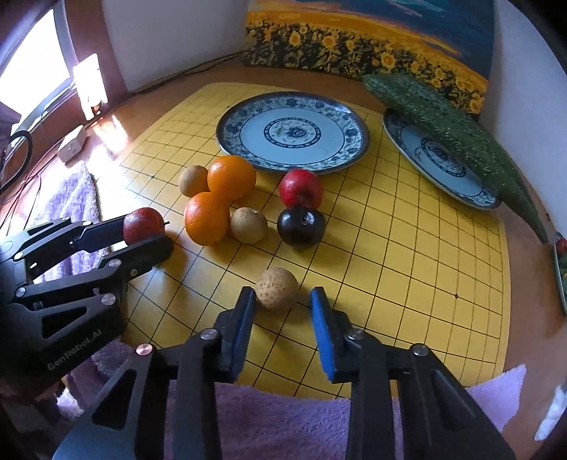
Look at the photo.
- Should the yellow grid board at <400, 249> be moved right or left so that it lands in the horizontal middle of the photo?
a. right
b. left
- b.
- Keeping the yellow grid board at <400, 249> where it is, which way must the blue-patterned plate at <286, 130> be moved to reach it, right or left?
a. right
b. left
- a.
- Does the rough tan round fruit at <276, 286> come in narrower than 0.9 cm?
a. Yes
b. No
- b.
